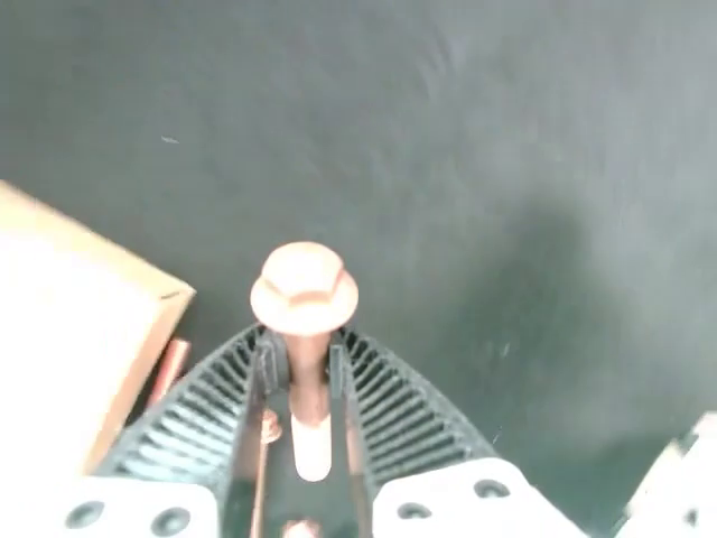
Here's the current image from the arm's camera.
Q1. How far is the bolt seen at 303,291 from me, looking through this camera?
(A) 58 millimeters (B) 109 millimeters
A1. (B)

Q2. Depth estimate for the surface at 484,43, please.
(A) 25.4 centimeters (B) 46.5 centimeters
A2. (A)

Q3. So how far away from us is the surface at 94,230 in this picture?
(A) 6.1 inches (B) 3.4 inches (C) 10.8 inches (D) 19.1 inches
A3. (C)

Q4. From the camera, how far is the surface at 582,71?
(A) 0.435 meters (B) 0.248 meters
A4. (B)

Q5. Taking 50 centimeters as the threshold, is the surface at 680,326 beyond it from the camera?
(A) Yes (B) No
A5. (B)

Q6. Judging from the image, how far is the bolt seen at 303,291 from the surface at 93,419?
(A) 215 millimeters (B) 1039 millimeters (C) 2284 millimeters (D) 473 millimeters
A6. (A)

